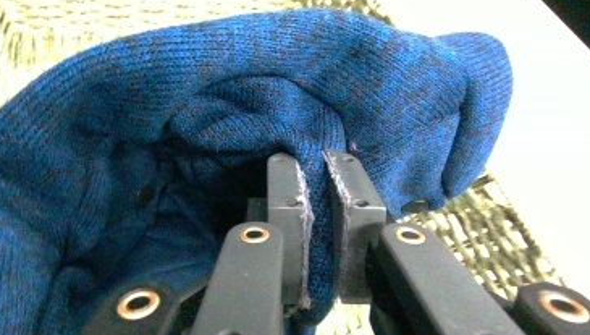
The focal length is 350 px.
Q: Tell me how far it is between the surface at [159, 109] and the surface at [362, 284].
Options: 7.0 cm | 12.8 cm
A: 7.0 cm
Q: In this picture, how far from the camera is the knit at [317, 173]?
Options: 18.7 cm | 10.5 cm
A: 10.5 cm
Q: depth from camera for the blue knitted garment at [261, 101]
Options: 10.3 cm | 18.0 cm
A: 10.3 cm
